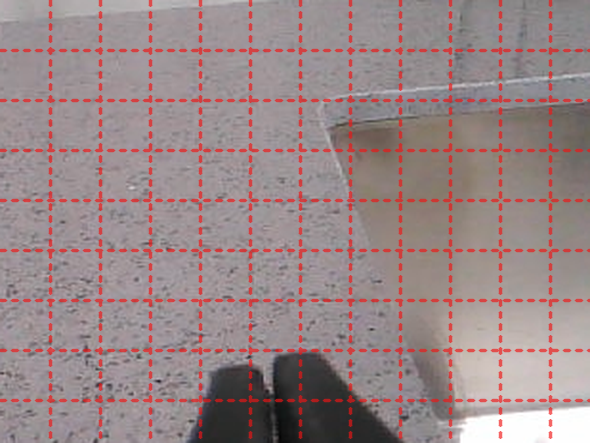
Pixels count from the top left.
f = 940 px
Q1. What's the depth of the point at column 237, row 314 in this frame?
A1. Estimated at 0.299m.

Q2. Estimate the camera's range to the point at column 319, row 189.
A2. Maybe 0.377m.

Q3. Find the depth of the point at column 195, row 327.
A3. I'd say 0.293m.

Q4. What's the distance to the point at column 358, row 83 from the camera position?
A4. 0.482m.

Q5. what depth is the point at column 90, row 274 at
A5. That's 0.324m.

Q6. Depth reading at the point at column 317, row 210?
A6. I'd say 0.360m.

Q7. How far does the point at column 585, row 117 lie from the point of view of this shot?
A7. Roughly 0.467m from the viewpoint.

